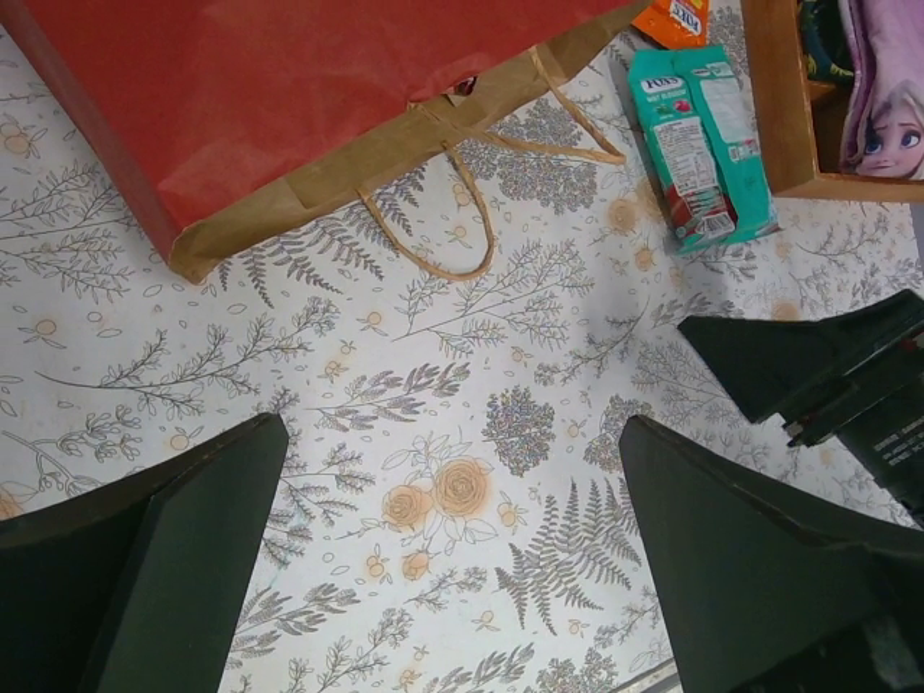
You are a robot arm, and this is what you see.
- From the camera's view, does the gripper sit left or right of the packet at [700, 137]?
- left
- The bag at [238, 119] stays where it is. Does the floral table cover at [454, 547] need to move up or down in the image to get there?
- up
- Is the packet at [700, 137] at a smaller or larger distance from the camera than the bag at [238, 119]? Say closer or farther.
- farther
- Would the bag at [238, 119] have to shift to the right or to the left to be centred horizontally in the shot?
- right
